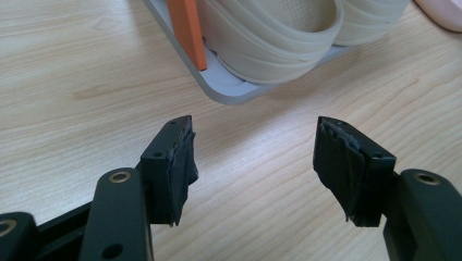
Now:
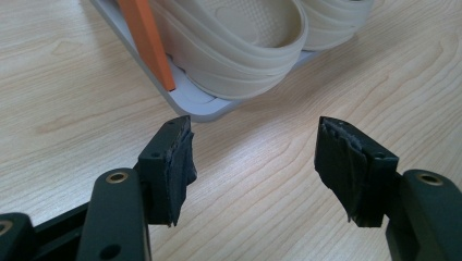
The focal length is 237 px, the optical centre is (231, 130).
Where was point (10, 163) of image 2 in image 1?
[50, 123]
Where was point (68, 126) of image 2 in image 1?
[103, 95]
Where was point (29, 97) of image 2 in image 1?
[71, 65]
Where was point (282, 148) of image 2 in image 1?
[306, 137]
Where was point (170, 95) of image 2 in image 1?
[201, 74]
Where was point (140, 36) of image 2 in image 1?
[178, 14]
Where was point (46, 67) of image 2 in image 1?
[87, 40]
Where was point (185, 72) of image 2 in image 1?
[217, 54]
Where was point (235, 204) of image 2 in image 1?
[256, 186]
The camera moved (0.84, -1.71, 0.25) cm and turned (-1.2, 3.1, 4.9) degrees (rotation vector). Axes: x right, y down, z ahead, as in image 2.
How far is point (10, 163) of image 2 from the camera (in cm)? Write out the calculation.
Same point in image 1: (50, 123)
Lens distortion: small
Corrected for the turn = (50, 123) rotated by (1.2, -3.1, -4.9) degrees = (29, 134)
Parallax in y = 134 − 163 = -29 px
Pixels from centre = 134 − 130 = 4 px
Depth = (focal length × move down − pixels from centre × move ahead) ÷ parallax = (237 × (-1.71) − 4 × 0.25) ÷ (-29) = (-405.27 − 1) ÷ (-29) = -406.27 ÷ (-29) = 14.0 cm
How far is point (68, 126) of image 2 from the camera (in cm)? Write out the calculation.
Same point in image 1: (103, 95)
Lens distortion: small
Corrected for the turn = (103, 95) rotated by (1.2, -3.1, -4.9) degrees = (83, 101)
Parallax in y = 101 − 126 = -25 px
Pixels from centre = 101 − 130 = -29 px
Depth = (focal length × move down − pixels from centre × move ahead) ÷ parallax = (237 × (-1.71) − (-29) × 0.25) ÷ (-25) = (-405.27 − (-7.25)) ÷ (-25) = -398.02 ÷ (-25) = 15.9 cm
